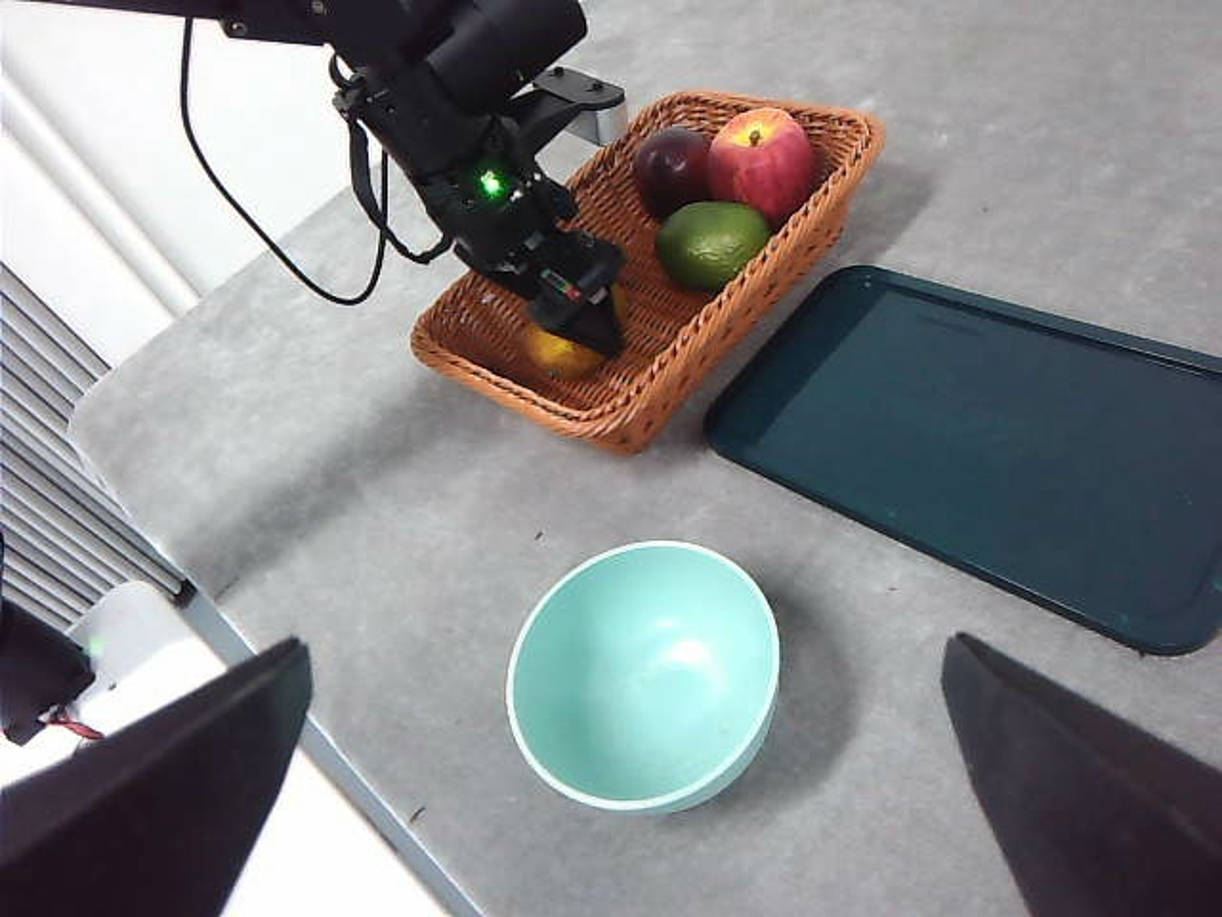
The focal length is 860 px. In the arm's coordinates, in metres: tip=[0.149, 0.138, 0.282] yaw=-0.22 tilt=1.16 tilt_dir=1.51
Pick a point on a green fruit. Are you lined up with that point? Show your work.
Green fruit: at (711, 241)
Spot straight below the gripper: below the image
Offset right in the image ≈ -0.014 m
Offset up in the image ≈ 0.391 m
Image right, in the arm's axes = (cos(yaw), sin(yaw)) = (cos(-0.22), sin(-0.22)) = (0.976, -0.218)
Image up, in the arm's axes = (-sin(yaw), cos(yaw)) = (0.218, 0.976)
Move = offset right * image right + offset up * image up = -0.014 * (0.976, -0.218) + 0.391 * (0.218, 0.976) = (0.072, 0.385) m
Goal = tip + move = (0.149, 0.138) + (0.072, 0.385) = (0.221, 0.523) m
Distance to move = sqrt(0.072^2 + 0.385^2) = 0.392 m
Lined up (within 0.02 m)? 0.392 >= 0.02, so no
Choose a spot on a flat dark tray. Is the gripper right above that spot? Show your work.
Flat dark tray: at (974, 440)
Spot straight below the gripper: below the image
Offset right in the image ≈ 0.099 m
Offset up in the image ≈ 0.246 m
Image right, in the arm's axes = (cos(yaw), sin(yaw)) = (cos(-0.22), sin(-0.22)) = (0.976, -0.218)
Image up, in the arm's axes = (-sin(yaw), cos(yaw)) = (0.218, 0.976)
Move = offset right * image right + offset up * image up = 0.099 * (0.976, -0.218) + 0.246 * (0.218, 0.976) = (0.150, 0.219) m
Goal = tip + move = (0.149, 0.138) + (0.150, 0.219) = (0.299, 0.357) m
Distance to move = sqrt(0.150^2 + 0.219^2) = 0.265 m
Lined up (within 0.02 m)? 0.265 >= 0.02, so no
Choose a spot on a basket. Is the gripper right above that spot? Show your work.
Basket: at (764, 268)
Spot straight below the gripper: below the image
Offset right in the image ≈ 0.015 m
Offset up in the image ≈ 0.350 m
Image right, in the arm's axes = (cos(yaw), sin(yaw)) = (cos(-0.22), sin(-0.22)) = (0.976, -0.218)
Image up, in the arm's axes = (-sin(yaw), cos(yaw)) = (0.218, 0.976)
Move = offset right * image right + offset up * image up = 0.015 * (0.976, -0.218) + 0.350 * (0.218, 0.976) = (0.091, 0.338) m
Goal = tip + move = (0.149, 0.138) + (0.091, 0.338) = (0.240, 0.476) m
Distance to move = sqrt(0.091^2 + 0.338^2) = 0.350 m
Lined up (within 0.02 m)? 0.350 >= 0.02, so no
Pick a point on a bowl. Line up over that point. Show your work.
Bowl: at (648, 673)
Spot straight below the gripper: below the image
Offset right in the image ≈ -0.078 m
Offset up in the image ≈ 0.147 m
Image right, in the arm's axes = (cos(yaw), sin(yaw)) = (cos(-0.22), sin(-0.22)) = (0.976, -0.218)
Image up, in the arm's axes = (-sin(yaw), cos(yaw)) = (0.218, 0.976)
Move = offset right * image right + offset up * image up = -0.078 * (0.976, -0.218) + 0.147 * (0.218, 0.976) = (-0.044, 0.160) m
Goal = tip + move = (0.149, 0.138) + (-0.044, 0.160) = (0.105, 0.298) m
Distance to move = sqrt((-0.044)^2 + 0.160^2) = 0.166 m
Lined up to begin with (within 0.02 m)? 0.166 >= 0.02, so no
